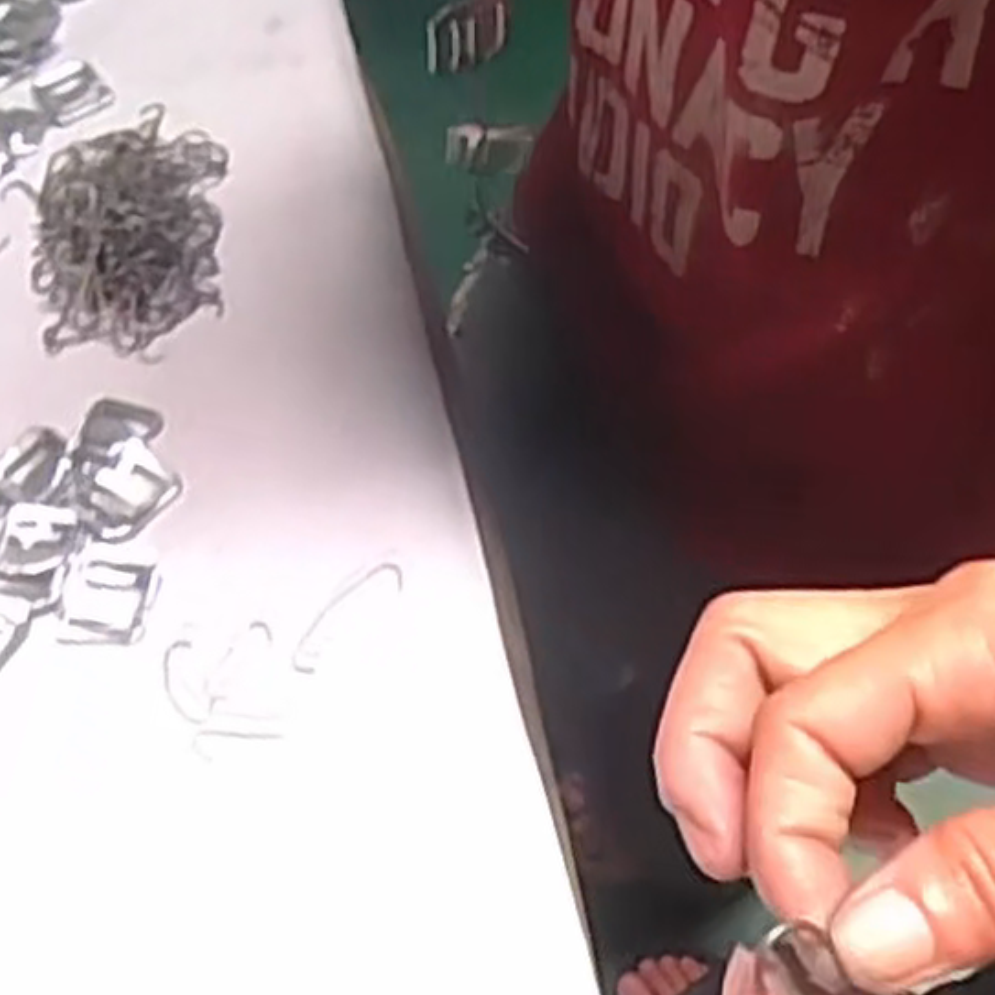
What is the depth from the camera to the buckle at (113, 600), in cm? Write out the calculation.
Edges: (60, 598), (153, 598)
True size across the view ≈ 3.3 cm
Size in the image = 153 - 60 = 93 px
Focal length ≈ 1310 px
Depth = focal length · true size / size in the image = 1310 · 3.3 / 93 = 46.5 cm
